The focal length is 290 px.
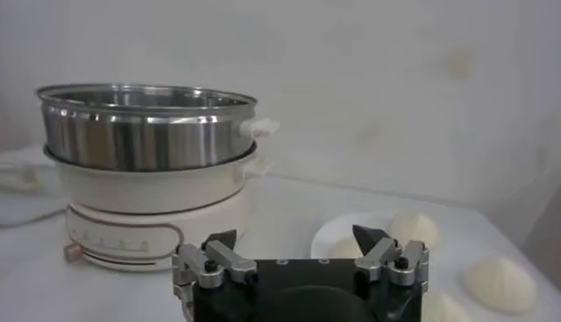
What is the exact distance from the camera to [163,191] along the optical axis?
0.343m

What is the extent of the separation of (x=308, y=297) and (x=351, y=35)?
62.5cm

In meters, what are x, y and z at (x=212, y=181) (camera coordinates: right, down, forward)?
(-0.091, 0.020, 0.376)

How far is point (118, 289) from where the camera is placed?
1.151 ft

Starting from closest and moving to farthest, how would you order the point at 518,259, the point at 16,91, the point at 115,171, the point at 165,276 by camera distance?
the point at 115,171 < the point at 165,276 < the point at 518,259 < the point at 16,91

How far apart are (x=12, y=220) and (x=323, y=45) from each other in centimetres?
65.6

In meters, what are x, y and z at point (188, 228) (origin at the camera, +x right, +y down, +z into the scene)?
(-0.122, 0.081, 0.375)

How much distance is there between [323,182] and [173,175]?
0.475 m

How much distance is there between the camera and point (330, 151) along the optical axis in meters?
0.720

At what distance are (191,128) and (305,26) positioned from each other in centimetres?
46.5

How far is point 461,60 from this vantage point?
0.595 meters

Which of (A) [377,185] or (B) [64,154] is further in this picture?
(A) [377,185]

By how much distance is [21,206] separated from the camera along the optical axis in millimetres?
464

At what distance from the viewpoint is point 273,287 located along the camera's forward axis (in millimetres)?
144

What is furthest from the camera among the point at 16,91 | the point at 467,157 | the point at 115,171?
the point at 16,91

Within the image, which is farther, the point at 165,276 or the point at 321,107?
the point at 321,107

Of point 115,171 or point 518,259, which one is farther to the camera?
point 518,259

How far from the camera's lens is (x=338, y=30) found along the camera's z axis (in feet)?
2.092

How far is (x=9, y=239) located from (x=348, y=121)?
25.36 inches

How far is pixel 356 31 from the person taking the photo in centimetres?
62.7

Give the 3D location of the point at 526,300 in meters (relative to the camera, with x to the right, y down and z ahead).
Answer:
(0.311, 0.171, 0.365)

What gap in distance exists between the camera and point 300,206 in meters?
0.629

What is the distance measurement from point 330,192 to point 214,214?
388 mm
